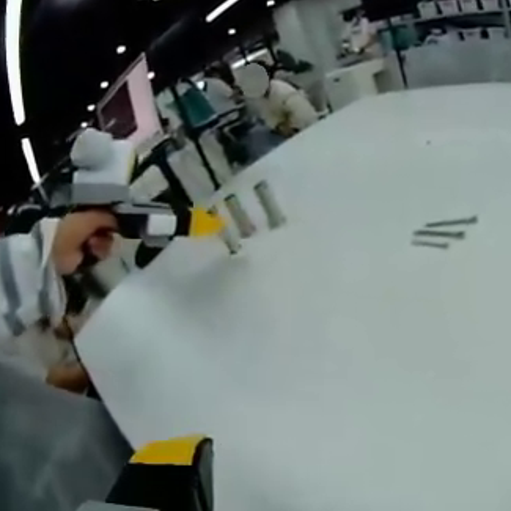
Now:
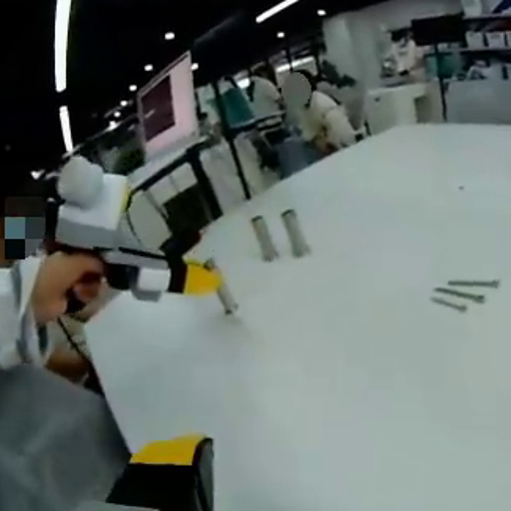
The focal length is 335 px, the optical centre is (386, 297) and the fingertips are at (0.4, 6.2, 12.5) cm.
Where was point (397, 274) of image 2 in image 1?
[374, 225]
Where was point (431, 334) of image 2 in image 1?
[415, 274]
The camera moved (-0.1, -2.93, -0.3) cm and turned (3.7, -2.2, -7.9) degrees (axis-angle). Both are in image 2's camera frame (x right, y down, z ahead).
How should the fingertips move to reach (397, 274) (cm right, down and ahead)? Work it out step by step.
Match in image 1: (374, 225)
Lens distortion: small
Corrected for the turn = (374, 225) rotated by (-3.7, 2.2, 7.9) degrees = (395, 247)
Shift in y = 247 - 274 = -27 px
Pixels from centre = 247 - 297 = -50 px
Depth = (focal length * move down - pixels from centre * move ahead) / shift = (335 * (-2.93) - (-50) * (-0.3)) / (-27) = (-981.55 - 15) / (-27) = -996.55 / (-27) = 36.9 cm
Right of the camera = (x - centre x) * depth / focal length = (397 - 386) * 36.9 / 335 = 1.2 cm
Down from the camera = (y - centre y) * depth / focal length = (274 - 297) * 36.9 / 335 = -2.5 cm
From the fingertips = (right, down, depth) - fingertips = (1.2, -2.5, 36.9) - (0.4, 6.2, 12.5) = (0.8, -8.7, 24.4) cm
Is that point where the fingertips would close? no
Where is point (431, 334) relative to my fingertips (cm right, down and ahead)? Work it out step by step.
Match in image 1: (415, 274)
Lens distortion: small
Corrected for the turn = (415, 274) rotated by (-3.7, 2.2, 7.9) degrees = (429, 301)
Shift in y = 301 - 334 = -33 px
Pixels from centre = 301 - 297 = 4 px
Depth = (focal length * move down - pixels from centre * move ahead) / shift = (335 * (-2.93) - 4 * (-0.3)) / (-33) = (-981.55 - (-1.2)) / (-33) = -980.35 / (-33) = 29.7 cm
Right of the camera ~ 4.1 cm
Down from the camera ~ 3.4 cm
From the fingertips = (right, down, depth) - fingertips = (4.1, 3.4, 29.7) - (0.4, 6.2, 12.5) = (3.7, -2.8, 17.2) cm
Is that point where the fingertips would close? no
